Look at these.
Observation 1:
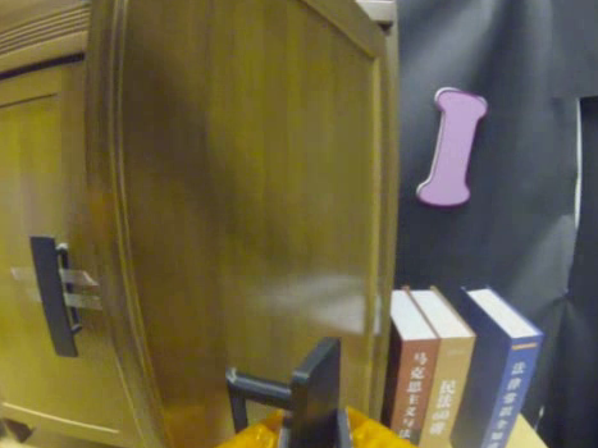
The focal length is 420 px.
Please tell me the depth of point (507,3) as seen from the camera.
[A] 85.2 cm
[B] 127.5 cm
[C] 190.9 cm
[A] 85.2 cm
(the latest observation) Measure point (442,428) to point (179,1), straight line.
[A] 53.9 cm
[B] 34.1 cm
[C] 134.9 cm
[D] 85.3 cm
[A] 53.9 cm
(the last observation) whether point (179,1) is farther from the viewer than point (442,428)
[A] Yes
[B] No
[B] No
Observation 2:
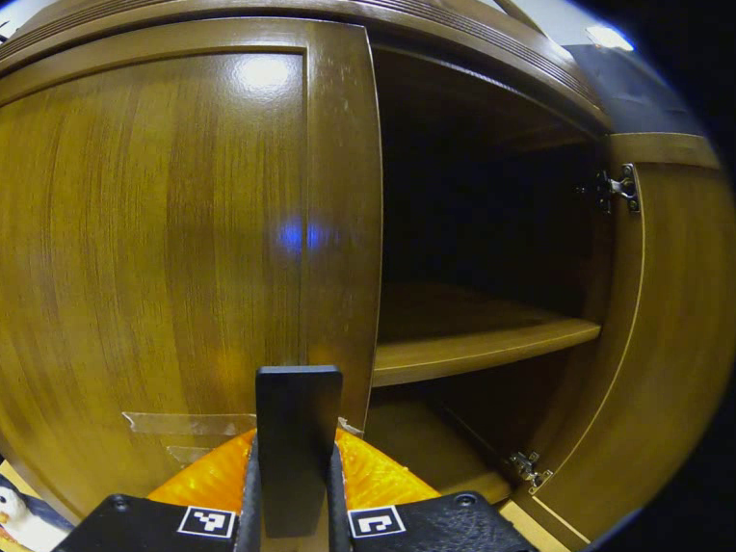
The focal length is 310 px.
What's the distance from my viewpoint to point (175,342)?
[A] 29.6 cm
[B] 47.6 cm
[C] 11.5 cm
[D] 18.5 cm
[C] 11.5 cm
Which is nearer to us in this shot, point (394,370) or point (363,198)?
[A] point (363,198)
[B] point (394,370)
[A] point (363,198)
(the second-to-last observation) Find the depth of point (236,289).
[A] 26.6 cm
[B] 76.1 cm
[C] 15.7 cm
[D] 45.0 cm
[C] 15.7 cm
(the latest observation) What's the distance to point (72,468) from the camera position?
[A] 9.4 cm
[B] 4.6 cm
[A] 9.4 cm
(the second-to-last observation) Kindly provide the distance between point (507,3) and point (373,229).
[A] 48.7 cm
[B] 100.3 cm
[B] 100.3 cm
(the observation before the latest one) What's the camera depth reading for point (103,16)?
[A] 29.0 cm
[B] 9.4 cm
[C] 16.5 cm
[B] 9.4 cm
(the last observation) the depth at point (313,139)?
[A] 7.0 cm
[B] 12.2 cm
[B] 12.2 cm
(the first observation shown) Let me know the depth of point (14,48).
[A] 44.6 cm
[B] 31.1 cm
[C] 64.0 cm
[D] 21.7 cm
[B] 31.1 cm
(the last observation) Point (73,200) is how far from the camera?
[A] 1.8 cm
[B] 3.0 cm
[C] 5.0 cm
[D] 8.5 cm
[D] 8.5 cm
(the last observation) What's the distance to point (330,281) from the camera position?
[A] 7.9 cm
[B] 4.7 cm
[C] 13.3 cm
[C] 13.3 cm
